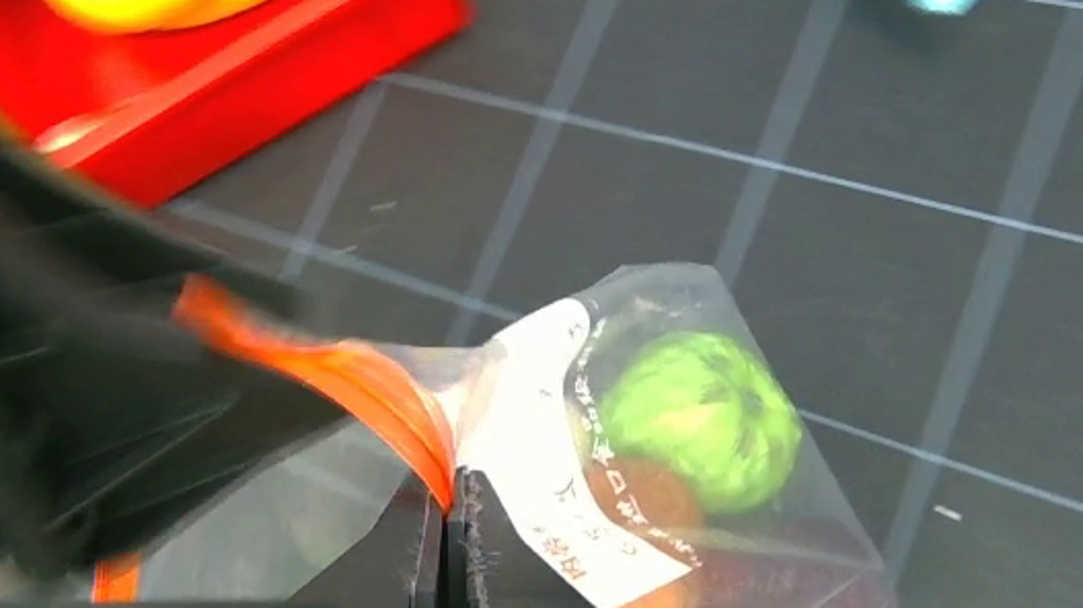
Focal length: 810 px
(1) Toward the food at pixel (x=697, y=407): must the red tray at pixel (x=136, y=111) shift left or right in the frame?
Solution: right
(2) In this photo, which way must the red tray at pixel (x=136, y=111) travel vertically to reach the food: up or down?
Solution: down
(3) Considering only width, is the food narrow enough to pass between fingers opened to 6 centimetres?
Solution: no
